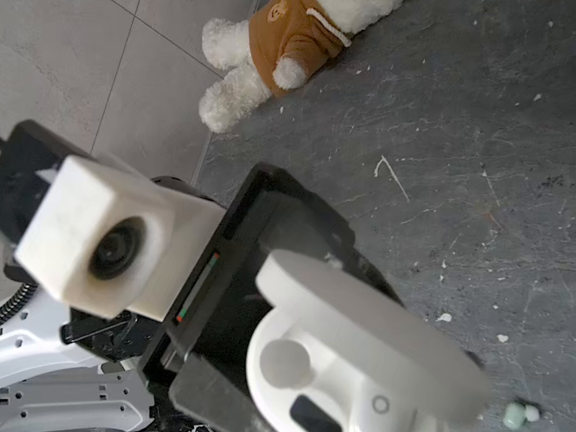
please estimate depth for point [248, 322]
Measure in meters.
About 0.158 m.
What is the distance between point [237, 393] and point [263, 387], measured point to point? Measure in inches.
About 0.6 in.
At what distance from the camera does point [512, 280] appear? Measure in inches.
About 16.9 in.
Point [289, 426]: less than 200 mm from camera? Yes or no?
Yes.
